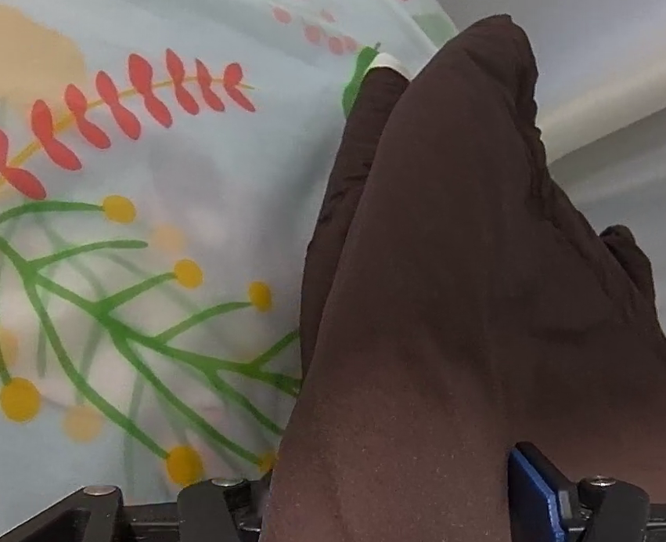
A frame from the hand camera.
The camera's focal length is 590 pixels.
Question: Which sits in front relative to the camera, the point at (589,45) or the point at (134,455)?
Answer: the point at (134,455)

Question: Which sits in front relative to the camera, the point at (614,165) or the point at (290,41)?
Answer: the point at (290,41)

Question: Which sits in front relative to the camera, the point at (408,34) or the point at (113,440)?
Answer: the point at (113,440)

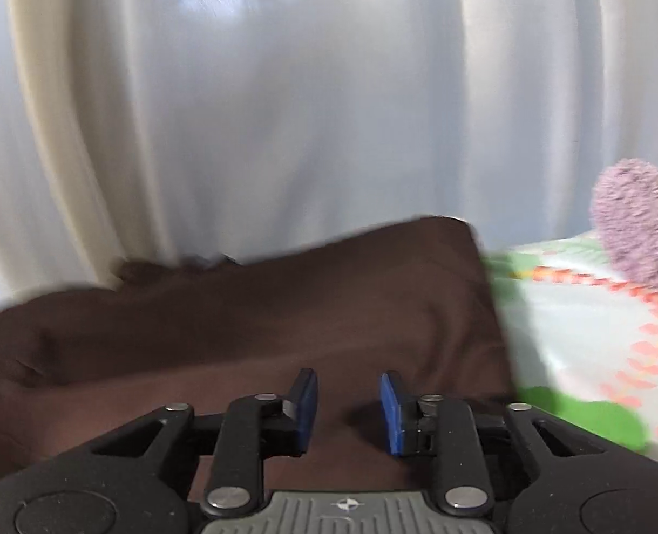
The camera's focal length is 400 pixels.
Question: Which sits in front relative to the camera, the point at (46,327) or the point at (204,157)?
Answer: the point at (46,327)

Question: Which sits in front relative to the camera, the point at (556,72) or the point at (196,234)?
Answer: the point at (556,72)

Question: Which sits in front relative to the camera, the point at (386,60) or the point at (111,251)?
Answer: the point at (386,60)

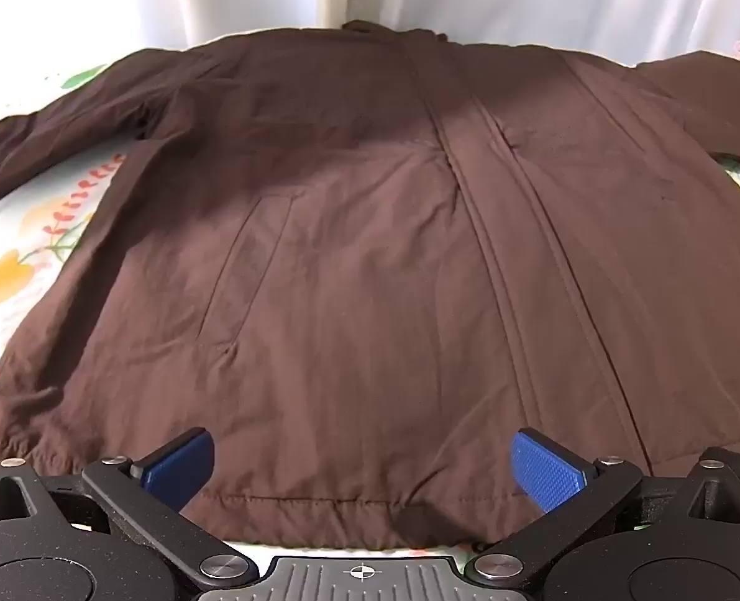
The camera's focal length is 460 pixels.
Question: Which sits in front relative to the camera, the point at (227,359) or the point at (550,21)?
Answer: the point at (227,359)

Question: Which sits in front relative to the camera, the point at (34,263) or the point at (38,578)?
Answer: the point at (38,578)

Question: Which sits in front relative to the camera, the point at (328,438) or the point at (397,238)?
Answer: the point at (328,438)

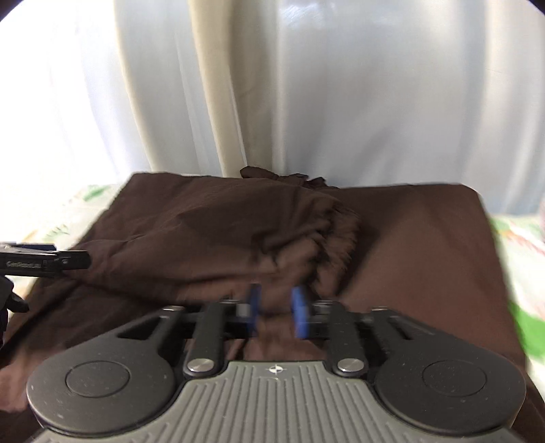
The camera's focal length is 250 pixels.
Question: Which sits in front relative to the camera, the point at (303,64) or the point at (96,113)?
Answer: the point at (303,64)

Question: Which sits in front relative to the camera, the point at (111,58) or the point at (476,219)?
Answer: the point at (476,219)

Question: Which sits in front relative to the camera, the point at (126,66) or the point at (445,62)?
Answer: the point at (445,62)

